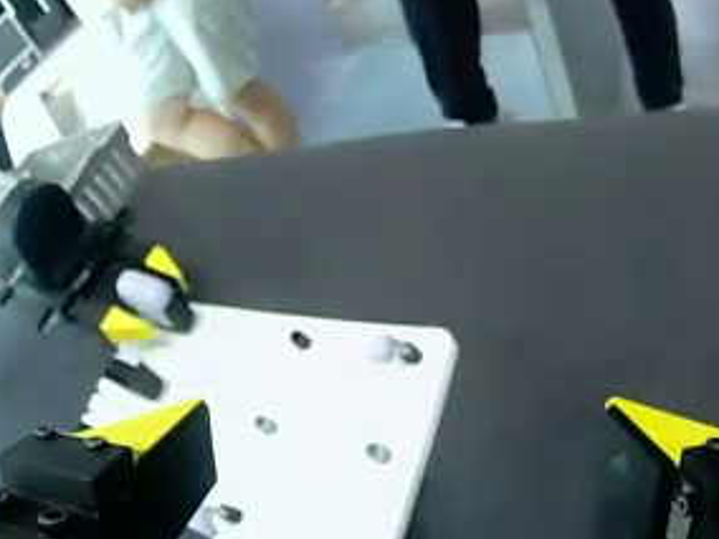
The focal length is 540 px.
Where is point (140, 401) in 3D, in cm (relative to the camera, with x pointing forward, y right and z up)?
(39.3, -17.5, -10.6)

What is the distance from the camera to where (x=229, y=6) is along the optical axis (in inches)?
43.90

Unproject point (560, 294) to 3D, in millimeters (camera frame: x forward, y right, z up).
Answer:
(284, 111, -15)

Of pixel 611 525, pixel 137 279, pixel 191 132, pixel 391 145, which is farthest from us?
pixel 191 132

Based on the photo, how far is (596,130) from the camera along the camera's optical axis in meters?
0.343

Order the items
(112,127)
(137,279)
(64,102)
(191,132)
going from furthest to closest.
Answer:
(64,102) → (191,132) → (112,127) → (137,279)

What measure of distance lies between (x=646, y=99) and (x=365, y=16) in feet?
5.268

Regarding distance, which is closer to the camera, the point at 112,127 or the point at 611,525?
the point at 611,525

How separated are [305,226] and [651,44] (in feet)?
3.220

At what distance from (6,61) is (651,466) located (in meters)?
6.103

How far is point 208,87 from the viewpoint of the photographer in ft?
4.122

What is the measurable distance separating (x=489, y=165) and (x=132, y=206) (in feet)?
1.435

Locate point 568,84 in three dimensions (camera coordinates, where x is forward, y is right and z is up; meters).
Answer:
(1.055, 0.449, 0.402)

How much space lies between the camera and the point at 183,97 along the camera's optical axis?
1318mm

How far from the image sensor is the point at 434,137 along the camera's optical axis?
0.422 meters

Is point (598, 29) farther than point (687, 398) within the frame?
Yes

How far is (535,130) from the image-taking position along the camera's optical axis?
1.224 feet

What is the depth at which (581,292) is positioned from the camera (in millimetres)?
278

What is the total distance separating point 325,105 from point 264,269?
1.675 m

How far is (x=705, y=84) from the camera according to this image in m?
1.189

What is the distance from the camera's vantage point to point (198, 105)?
4.487 ft

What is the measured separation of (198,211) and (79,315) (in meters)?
0.167

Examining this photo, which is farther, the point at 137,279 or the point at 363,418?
the point at 137,279
